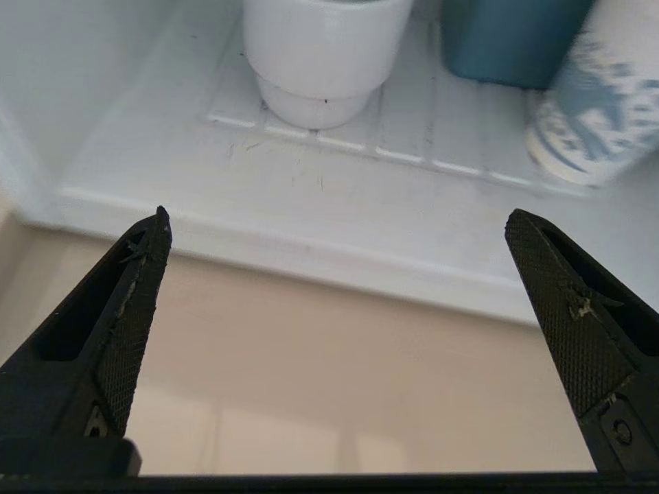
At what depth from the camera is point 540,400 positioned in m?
0.24

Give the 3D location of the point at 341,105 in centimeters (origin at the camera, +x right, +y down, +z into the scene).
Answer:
(0.5, -7.5, 23.6)

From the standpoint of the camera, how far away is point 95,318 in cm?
8.6

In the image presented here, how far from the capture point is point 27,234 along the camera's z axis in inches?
9.42

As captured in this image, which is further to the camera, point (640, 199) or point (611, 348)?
point (640, 199)

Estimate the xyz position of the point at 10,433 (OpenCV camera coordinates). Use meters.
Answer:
(-0.044, 0.026, 0.059)

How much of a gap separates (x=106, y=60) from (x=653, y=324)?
246 millimetres

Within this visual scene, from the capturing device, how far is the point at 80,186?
0.21m

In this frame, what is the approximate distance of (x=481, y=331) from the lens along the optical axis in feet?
0.84

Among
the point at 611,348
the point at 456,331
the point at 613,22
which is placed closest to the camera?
the point at 611,348

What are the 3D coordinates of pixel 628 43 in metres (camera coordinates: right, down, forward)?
(0.119, -0.082, 0.185)

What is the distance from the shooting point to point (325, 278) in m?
0.24

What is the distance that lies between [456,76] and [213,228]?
177mm

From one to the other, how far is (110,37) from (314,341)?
189 millimetres

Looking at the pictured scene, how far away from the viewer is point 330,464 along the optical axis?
21.2 cm

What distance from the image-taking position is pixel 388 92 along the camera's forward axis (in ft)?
0.87

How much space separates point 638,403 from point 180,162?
0.21 metres

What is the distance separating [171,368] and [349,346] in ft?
0.31

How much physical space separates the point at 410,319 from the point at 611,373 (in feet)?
0.57

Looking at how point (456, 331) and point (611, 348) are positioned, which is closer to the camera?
point (611, 348)

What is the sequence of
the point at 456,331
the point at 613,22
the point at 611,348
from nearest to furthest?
the point at 611,348, the point at 613,22, the point at 456,331

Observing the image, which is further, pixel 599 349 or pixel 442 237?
pixel 442 237

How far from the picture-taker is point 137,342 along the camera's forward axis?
91mm
